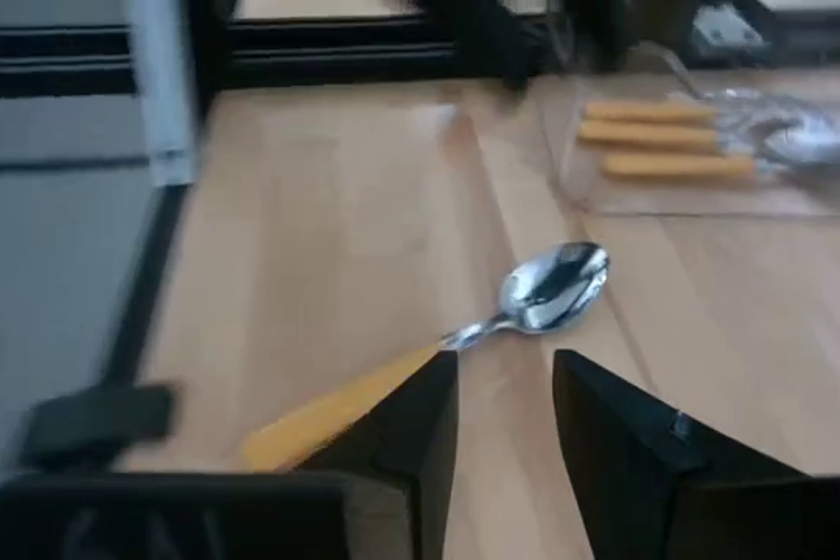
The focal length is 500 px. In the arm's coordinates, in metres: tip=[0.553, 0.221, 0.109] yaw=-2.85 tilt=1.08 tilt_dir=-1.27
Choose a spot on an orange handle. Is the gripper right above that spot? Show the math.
Orange handle: at (599, 131)
Going straight down, the gripper lands at: (493, 511)
Gap right in the image ≈ 0.082 m
Gap up in the image ≈ 0.241 m
Image right, in the arm's axes = (cos(yaw), sin(yaw)) = (cos(-2.85), sin(-2.85)) = (-0.958, -0.287)
Image up, in the arm's axes = (-sin(yaw), cos(yaw)) = (0.287, -0.958)
Move = gap right · image right + gap up · image up = 0.082 · (-0.958, -0.287) + 0.241 · (0.287, -0.958) = (-0.009, -0.254) m
New position = tip + move = (0.553, 0.221) + (-0.009, -0.254) = (0.544, -0.033) m
Length of the move = √((-0.009)² + (-0.254)²) = 0.254 m
Lined up (within 0.02 m)? 0.254 ≥ 0.02, so no
